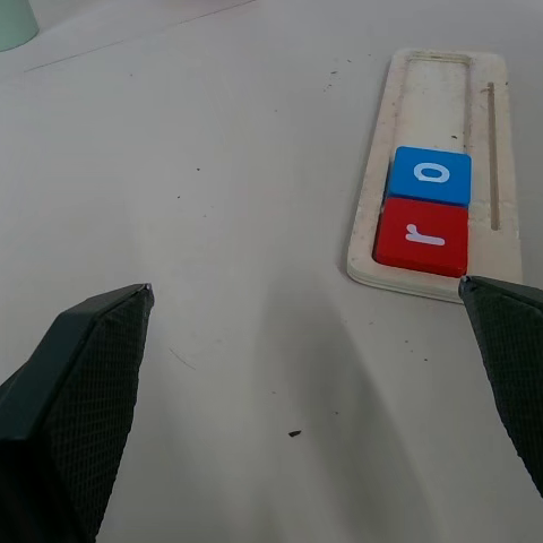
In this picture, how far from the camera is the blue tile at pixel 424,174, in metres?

0.184 metres

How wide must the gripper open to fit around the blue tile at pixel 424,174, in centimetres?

3.1 centimetres

